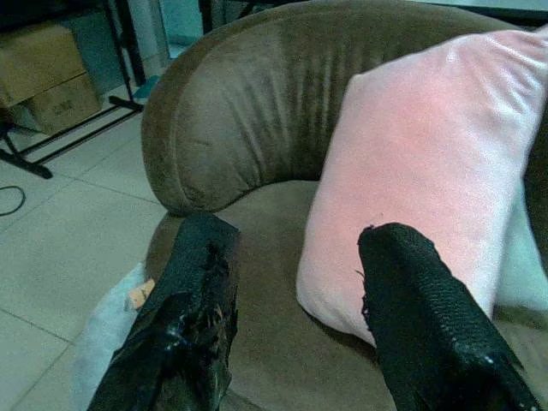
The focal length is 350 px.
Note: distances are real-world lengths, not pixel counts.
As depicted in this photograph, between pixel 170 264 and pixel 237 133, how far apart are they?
2.142ft

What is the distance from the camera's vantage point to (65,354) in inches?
34.91

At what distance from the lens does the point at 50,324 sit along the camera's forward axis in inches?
37.28

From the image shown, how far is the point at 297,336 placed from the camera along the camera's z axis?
49.9cm

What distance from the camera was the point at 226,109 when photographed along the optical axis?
67.5cm

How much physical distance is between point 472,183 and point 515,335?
0.30m

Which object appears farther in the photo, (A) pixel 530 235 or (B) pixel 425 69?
(A) pixel 530 235

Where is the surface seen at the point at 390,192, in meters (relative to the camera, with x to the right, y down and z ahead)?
(0.131, -0.012, 0.391)

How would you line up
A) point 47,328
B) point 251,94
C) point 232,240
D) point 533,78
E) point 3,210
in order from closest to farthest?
1. point 232,240
2. point 533,78
3. point 251,94
4. point 47,328
5. point 3,210

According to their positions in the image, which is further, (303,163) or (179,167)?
(303,163)

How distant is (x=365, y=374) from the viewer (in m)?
0.47

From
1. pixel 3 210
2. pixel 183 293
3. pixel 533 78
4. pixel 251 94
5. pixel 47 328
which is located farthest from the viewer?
pixel 3 210

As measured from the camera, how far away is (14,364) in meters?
0.87

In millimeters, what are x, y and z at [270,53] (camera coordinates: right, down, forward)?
(-10, -305, 703)

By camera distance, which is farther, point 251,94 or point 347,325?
point 251,94

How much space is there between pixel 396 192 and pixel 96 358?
0.48 metres

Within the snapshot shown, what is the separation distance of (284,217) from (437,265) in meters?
0.62

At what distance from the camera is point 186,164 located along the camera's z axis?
2.109 feet

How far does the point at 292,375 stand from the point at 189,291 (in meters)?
0.46

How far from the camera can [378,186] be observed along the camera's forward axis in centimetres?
40.4

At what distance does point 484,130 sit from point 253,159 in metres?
0.48

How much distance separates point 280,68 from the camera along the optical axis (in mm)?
713

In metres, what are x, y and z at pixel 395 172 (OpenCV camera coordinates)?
(0.136, -0.034, 0.390)
